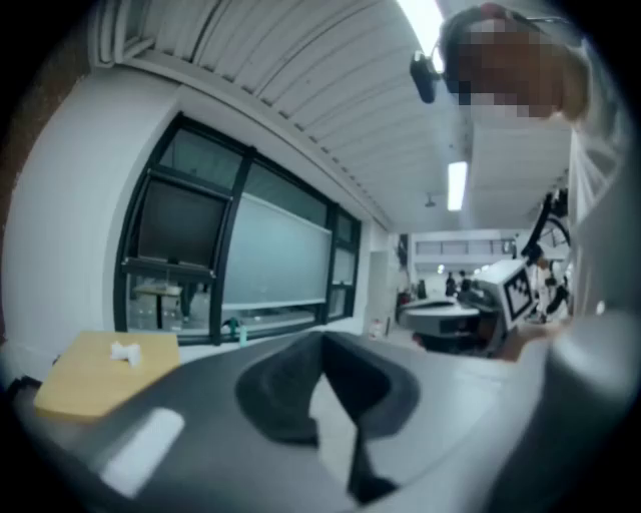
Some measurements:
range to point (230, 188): 1494 mm
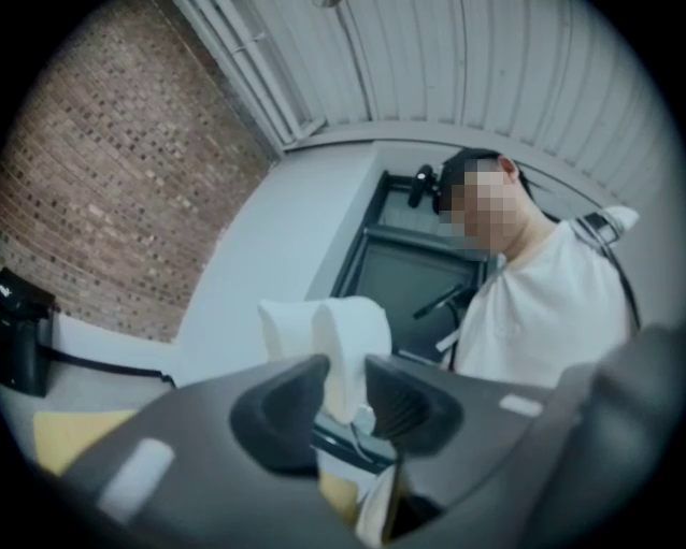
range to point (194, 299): 1143 mm
